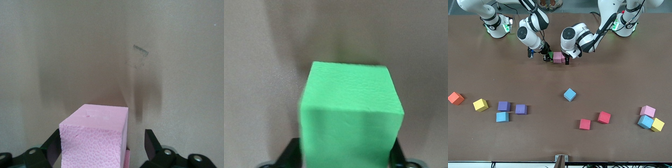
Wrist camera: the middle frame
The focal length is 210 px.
Q1. Is the green block at column 345, row 122 higher or lower than the gripper's aim point in the wrist camera, and by what distance? Answer in cm. Round it.
A1. Up by 4cm.

